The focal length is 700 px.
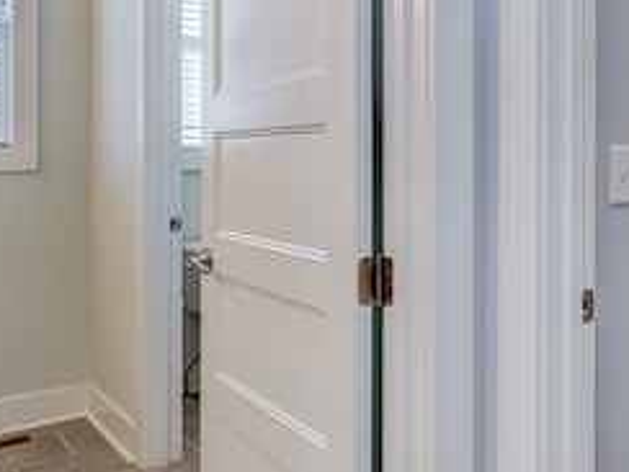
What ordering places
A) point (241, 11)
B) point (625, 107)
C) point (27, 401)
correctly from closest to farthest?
point (625, 107), point (241, 11), point (27, 401)

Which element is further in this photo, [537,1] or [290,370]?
[290,370]

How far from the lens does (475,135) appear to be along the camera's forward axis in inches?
47.2

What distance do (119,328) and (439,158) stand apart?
221cm

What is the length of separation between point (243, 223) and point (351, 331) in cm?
51

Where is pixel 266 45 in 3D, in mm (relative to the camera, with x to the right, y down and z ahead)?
(-94, -421, 1556)

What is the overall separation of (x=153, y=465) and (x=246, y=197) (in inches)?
62.4

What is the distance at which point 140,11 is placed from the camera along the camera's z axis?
2.72 m

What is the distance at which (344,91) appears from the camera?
48.8 inches

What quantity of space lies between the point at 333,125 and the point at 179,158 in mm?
1634

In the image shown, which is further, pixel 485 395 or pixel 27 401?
pixel 27 401

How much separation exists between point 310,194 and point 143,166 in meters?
1.53

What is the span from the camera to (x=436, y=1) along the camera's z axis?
44.1 inches

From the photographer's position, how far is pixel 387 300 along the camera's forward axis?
4.09 feet

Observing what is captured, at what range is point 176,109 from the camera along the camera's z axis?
110 inches

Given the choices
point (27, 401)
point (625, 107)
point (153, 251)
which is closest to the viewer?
point (625, 107)

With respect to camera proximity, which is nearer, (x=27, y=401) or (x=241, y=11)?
(x=241, y=11)

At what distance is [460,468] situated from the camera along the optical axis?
1222 millimetres

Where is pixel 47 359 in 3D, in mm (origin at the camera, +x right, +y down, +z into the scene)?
(-1105, 517, 3396)

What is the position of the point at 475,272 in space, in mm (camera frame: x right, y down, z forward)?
(290, 63, 1222)

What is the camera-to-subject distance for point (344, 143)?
124 centimetres

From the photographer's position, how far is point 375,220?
1255 millimetres

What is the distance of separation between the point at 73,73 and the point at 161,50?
0.74 m
